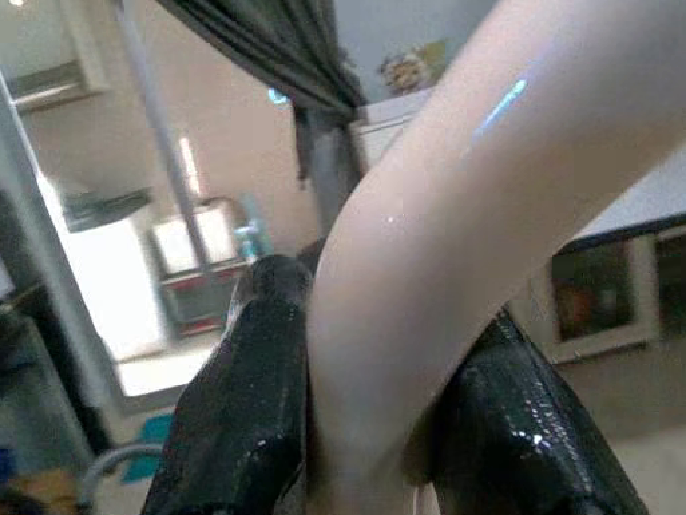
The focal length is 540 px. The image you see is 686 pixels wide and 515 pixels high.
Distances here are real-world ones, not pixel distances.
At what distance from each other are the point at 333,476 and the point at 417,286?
0.03 metres

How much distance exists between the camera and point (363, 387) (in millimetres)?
63

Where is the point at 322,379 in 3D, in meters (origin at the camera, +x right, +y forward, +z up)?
(-0.002, 0.065, -0.014)

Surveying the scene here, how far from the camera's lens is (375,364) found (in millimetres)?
62

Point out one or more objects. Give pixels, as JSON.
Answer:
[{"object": "curtain", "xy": [238, 4]}]

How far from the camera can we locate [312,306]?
0.07m

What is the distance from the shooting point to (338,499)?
0.238 feet

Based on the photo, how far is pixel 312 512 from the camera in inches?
2.95

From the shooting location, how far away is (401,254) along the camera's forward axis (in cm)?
5.8

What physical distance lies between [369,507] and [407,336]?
2.8 cm

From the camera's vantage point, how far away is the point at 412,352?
2.41 inches

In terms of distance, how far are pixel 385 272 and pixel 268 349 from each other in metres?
0.02

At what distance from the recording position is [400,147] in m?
0.06

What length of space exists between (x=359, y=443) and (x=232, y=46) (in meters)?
1.47

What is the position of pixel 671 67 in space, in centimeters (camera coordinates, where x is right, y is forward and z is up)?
(4.1, 7.0, 2.4)
